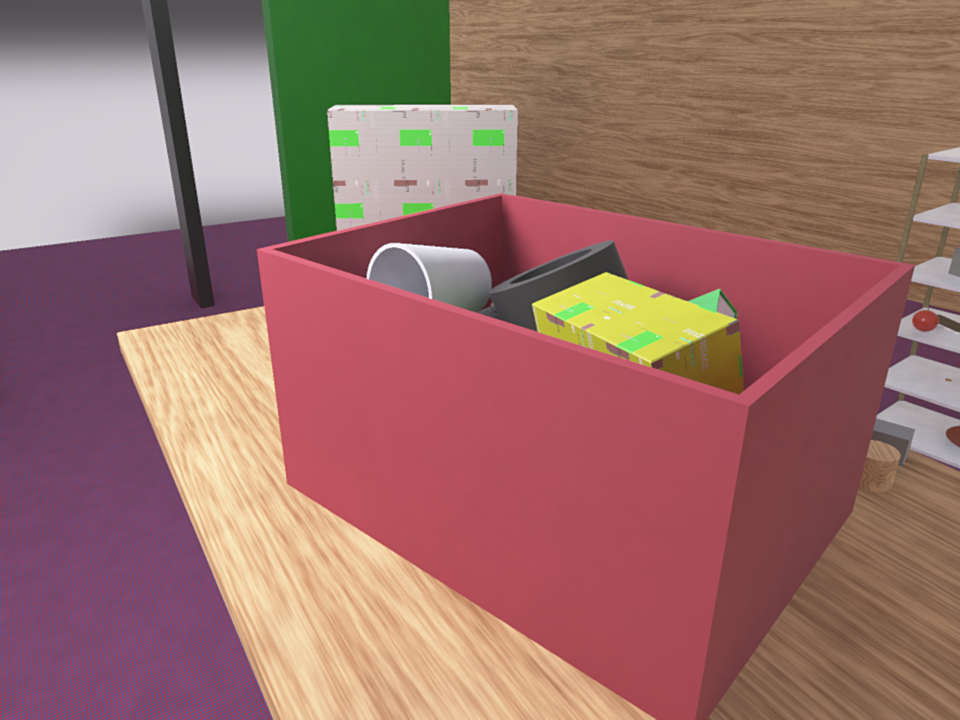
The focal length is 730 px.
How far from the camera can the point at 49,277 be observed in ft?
12.46

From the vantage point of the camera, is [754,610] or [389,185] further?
[389,185]

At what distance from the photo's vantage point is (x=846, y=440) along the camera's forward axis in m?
0.52

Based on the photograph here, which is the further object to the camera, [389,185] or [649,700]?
[389,185]

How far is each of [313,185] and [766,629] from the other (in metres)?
2.01

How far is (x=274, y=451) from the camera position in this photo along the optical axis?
0.72 m

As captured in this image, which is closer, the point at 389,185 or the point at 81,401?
the point at 389,185

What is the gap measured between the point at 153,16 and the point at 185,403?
8.767ft

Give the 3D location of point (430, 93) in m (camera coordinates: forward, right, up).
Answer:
(2.326, -0.159, 0.854)

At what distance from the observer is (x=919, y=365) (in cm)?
236.2

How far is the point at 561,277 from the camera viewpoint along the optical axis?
566 millimetres

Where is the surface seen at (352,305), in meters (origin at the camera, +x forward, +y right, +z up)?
(0.512, -0.090, 0.038)

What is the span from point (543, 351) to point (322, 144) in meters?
1.98

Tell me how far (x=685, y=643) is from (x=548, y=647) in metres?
0.11

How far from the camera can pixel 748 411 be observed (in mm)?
333

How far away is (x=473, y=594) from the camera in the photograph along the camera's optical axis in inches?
20.54

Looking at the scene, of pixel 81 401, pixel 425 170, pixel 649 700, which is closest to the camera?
pixel 649 700

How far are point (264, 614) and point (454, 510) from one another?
0.15 m

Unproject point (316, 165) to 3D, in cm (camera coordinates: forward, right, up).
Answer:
(221.3, -49.8, 59.3)

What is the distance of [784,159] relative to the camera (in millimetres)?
3791

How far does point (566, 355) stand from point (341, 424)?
0.24m

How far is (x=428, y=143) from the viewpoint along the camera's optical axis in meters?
0.78

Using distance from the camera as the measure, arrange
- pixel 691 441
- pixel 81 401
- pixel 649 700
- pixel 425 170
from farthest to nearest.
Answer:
pixel 81 401
pixel 425 170
pixel 649 700
pixel 691 441
